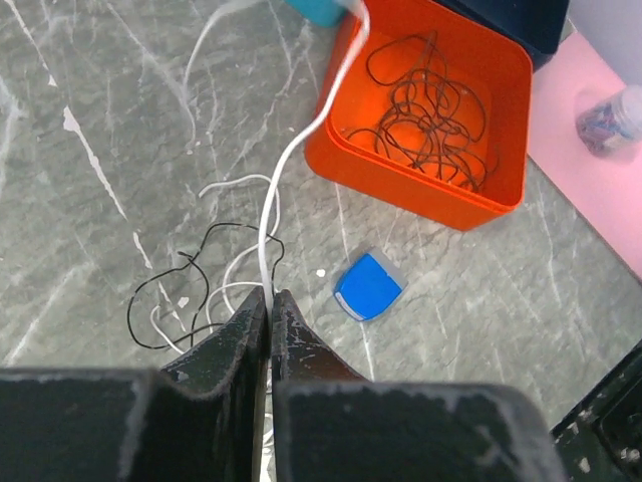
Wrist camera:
Query: From where the camera stands, is the spot at (269, 39) or the spot at (489, 113) closer? Reply in plain English.
Result: It looks like the spot at (269, 39) is nearer.
Query: Depth check: which is nearer the camera, the spot at (282, 253) or the spot at (547, 186)? Reply in plain English.
Result: The spot at (282, 253), it seems.
Query: What's the distance between the spot at (547, 186) and the spot at (456, 40)? No need to be exact. Reply in plain English.
Result: About 0.18 m apart.
